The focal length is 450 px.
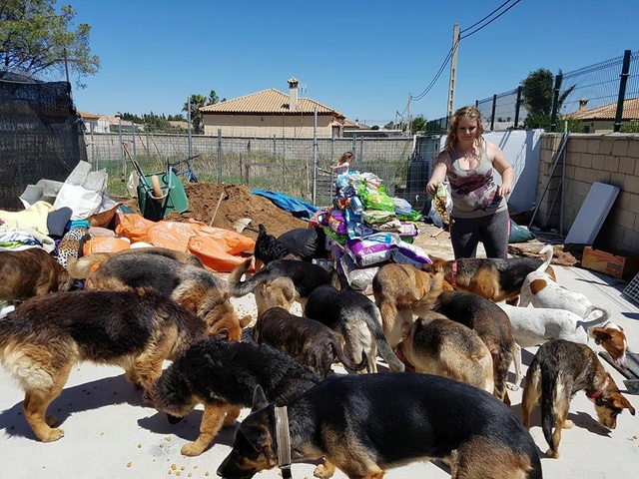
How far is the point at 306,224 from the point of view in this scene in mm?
11391

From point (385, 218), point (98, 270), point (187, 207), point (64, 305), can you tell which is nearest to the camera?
point (64, 305)

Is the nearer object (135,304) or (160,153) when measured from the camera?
(135,304)

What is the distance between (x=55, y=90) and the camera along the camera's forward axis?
11.0 meters

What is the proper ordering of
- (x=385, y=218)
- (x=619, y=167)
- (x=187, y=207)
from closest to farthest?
1. (x=385, y=218)
2. (x=619, y=167)
3. (x=187, y=207)

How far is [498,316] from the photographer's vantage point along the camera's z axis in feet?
12.7

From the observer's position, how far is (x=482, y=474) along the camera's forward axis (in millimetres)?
2135

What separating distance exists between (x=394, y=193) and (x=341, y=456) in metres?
13.7

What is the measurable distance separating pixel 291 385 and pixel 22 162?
9.30 metres

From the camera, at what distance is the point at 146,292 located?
12.4 ft

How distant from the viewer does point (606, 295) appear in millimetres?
6844

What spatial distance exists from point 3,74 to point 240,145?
422 inches

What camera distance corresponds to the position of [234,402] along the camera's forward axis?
10.2ft

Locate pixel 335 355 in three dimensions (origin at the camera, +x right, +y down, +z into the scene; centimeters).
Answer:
(14, 96, 369)

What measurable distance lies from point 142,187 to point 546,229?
10605 millimetres

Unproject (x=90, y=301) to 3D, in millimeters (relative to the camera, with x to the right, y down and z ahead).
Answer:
(-1804, 491, 3521)

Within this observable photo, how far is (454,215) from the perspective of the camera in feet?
16.5

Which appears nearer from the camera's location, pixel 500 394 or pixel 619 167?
pixel 500 394

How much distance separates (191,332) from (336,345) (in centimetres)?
125

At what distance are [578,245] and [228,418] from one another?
8462 millimetres

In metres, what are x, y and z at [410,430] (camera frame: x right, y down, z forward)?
(0.46, 0.96, 2.24)

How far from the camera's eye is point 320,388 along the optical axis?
247 centimetres

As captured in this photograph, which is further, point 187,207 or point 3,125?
point 187,207
